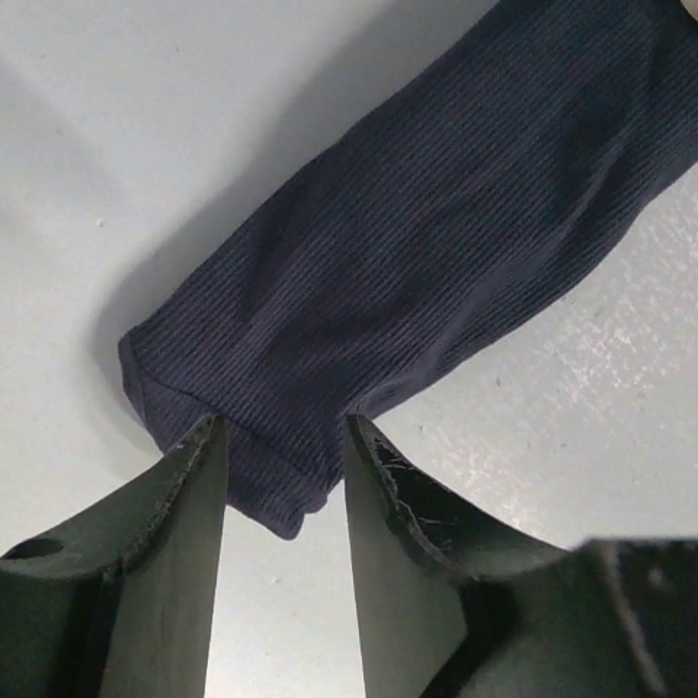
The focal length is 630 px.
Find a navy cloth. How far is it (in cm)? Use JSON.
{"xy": [445, 221], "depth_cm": 19.2}
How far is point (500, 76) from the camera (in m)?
0.19
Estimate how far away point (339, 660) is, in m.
0.27
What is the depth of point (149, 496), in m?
0.09
